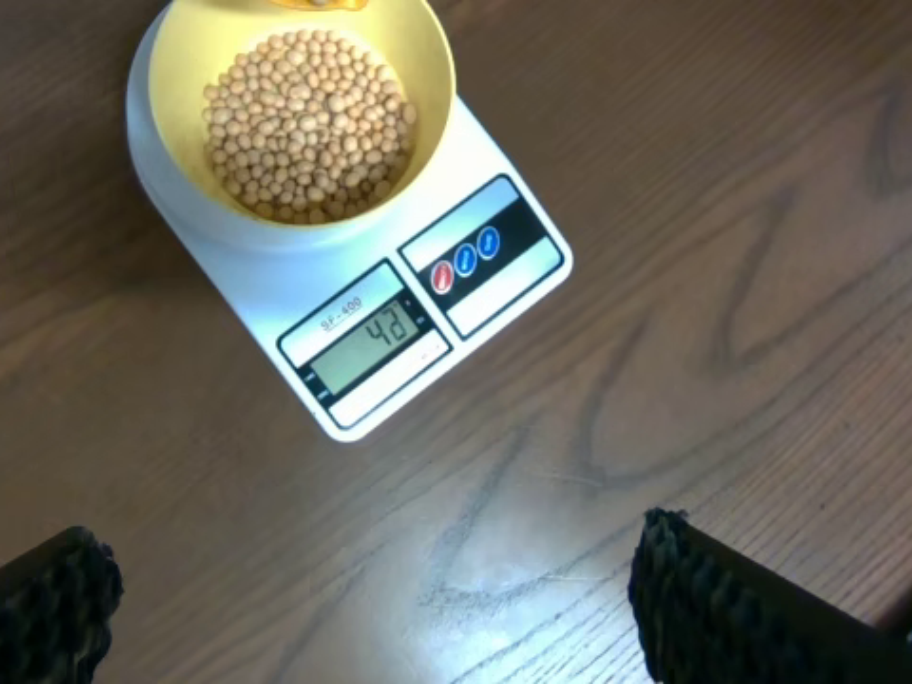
- How far forward is the pale-yellow bowl seen at (211,29), measured from the fingertips along where the gripper points?
- 0.220 meters
- hand lined up w/ the white scale seen at (367,306) to within 0.03 meters?
- no
- Which side would I find the pale-yellow bowl seen at (211,29) on relative to my fingers, left or right?
- left
- If I'm looking through this camera, how far away is the white scale seen at (367,306)?
- 0.295 meters
- In the wrist camera, up or down from the end effector centerline, how far is the pale-yellow bowl seen at (211,29)?
- up: 0.077 meters
